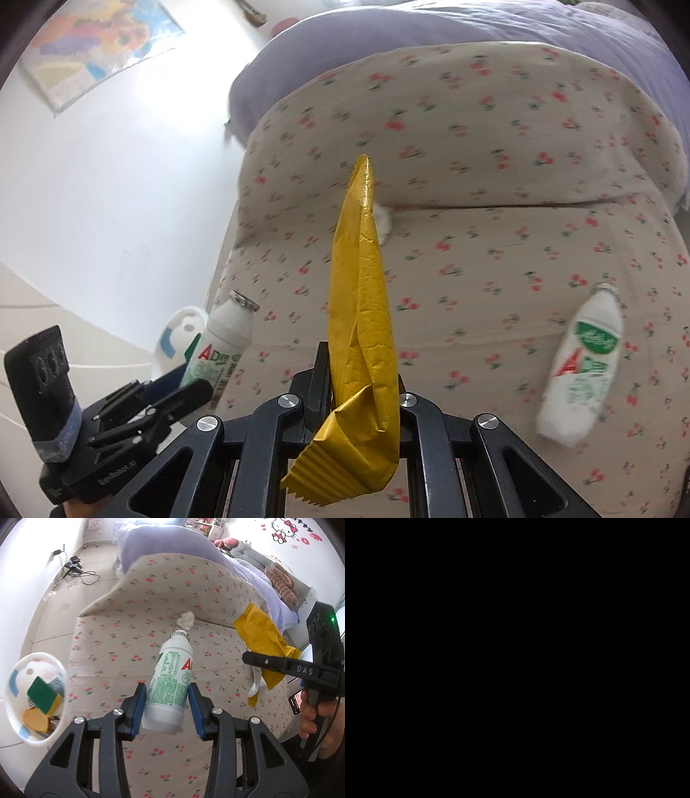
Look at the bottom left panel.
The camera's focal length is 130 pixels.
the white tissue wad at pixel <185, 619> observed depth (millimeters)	293
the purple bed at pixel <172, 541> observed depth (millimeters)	203
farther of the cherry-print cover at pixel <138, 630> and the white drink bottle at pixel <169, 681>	cherry-print cover
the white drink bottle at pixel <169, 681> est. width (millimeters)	35
